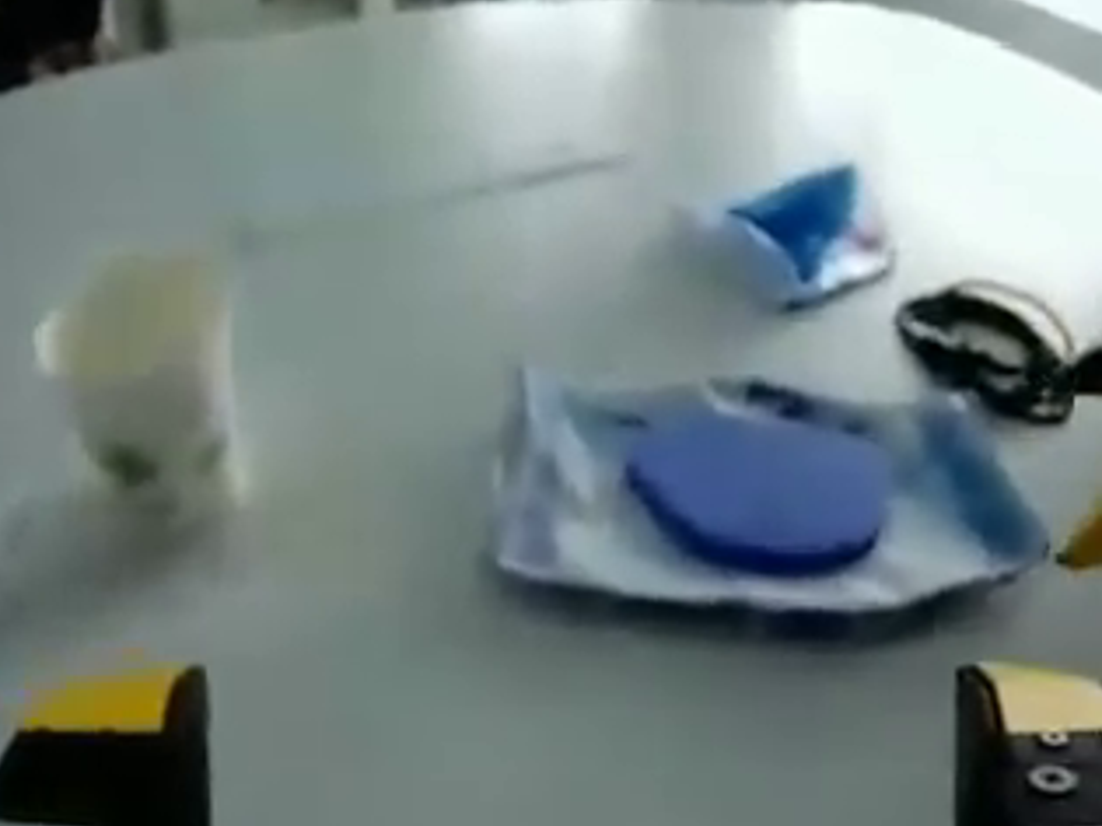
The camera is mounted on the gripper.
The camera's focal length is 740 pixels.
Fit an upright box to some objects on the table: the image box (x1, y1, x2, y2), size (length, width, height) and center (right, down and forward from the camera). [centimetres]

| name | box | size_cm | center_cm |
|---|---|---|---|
| blue crumpled wrapper | [493, 371, 1050, 616] | [20.9, 10.6, 2.1] | [8.6, 3.1, 27.0] |

